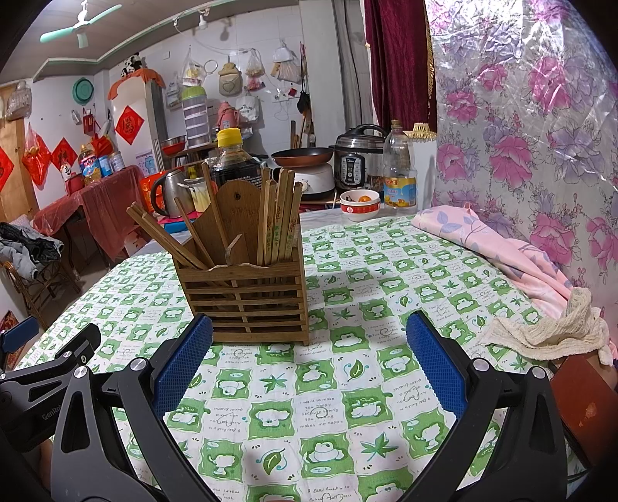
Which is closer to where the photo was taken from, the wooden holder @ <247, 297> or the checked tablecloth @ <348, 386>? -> the checked tablecloth
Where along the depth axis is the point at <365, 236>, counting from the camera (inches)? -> 21.7 inches
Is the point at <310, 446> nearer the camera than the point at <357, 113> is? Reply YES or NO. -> YES
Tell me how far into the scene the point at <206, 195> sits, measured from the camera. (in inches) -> 37.2 inches
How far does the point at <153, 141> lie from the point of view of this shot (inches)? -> 72.3 inches
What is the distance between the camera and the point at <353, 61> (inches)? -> 65.7 inches
